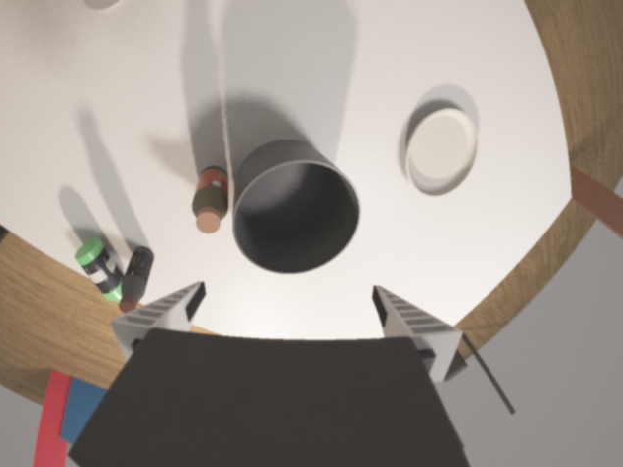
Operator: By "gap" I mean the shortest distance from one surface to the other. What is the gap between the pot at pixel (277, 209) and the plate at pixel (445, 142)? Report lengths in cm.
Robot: around 13.6 cm
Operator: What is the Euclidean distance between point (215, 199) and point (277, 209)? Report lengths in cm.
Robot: around 15.3 cm
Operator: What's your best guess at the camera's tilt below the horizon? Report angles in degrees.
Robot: around 53°
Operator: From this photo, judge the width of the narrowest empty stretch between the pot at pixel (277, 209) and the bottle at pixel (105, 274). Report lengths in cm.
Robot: around 25.8 cm
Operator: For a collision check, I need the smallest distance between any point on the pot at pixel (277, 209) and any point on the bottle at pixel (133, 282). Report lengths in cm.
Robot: around 18.4 cm
